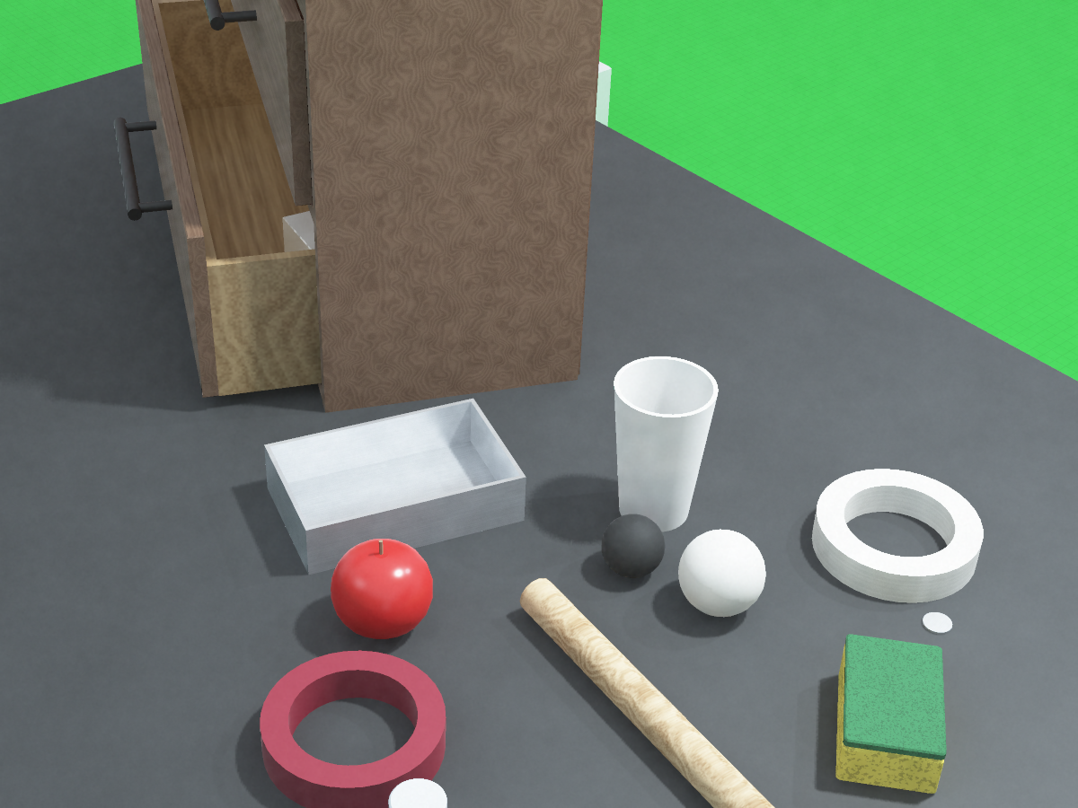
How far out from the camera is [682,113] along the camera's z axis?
3.716 meters

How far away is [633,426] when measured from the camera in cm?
111.7

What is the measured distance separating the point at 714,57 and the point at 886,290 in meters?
2.620

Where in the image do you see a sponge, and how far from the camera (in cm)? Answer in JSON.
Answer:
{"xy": [890, 714], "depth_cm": 99.2}

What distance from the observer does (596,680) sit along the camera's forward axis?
1.036 meters

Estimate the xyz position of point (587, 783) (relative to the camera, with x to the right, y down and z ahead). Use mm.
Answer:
(29, 223, 988)

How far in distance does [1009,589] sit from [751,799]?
0.953 ft

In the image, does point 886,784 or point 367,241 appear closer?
point 886,784

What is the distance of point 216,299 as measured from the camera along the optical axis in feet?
3.974

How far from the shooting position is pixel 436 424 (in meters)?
1.221

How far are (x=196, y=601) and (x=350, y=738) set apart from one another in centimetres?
16.0

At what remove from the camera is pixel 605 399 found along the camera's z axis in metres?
1.296

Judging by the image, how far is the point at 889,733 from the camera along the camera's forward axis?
979mm

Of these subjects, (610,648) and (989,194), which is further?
(989,194)

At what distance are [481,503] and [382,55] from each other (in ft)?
1.010

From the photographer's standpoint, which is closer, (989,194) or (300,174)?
(300,174)

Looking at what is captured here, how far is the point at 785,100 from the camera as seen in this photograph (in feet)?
12.432

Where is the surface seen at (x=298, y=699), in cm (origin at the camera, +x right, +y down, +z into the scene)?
(-14.4, 17.7, 100.6)
